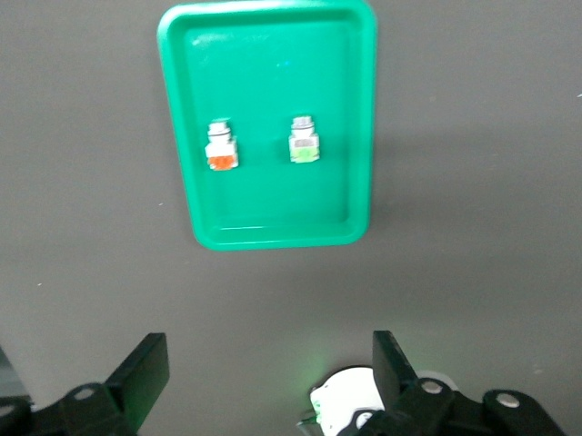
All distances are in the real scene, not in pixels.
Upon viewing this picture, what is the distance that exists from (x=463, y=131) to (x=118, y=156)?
0.50 metres

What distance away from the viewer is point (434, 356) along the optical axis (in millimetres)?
691

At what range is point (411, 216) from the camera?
0.56m

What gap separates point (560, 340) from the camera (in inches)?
26.69

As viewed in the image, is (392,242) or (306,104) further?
(392,242)

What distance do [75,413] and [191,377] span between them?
0.68 metres

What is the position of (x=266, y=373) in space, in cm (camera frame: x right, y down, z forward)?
(-5.4, 30.5, 70.4)

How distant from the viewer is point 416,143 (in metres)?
0.51

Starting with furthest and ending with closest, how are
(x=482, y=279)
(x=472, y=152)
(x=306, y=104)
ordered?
(x=482, y=279), (x=472, y=152), (x=306, y=104)

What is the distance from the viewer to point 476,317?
65.1 centimetres

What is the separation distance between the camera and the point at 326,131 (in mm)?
502

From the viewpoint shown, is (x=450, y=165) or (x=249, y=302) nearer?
(x=450, y=165)

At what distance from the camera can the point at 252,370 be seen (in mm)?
699

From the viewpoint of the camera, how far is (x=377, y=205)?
1.810 feet

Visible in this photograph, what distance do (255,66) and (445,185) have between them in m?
0.33

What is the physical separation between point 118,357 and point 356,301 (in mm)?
472

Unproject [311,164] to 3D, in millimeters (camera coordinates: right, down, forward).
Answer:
(26, -84, 523)

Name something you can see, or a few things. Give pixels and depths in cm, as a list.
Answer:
- green tray [273, 239]: 54.6 cm
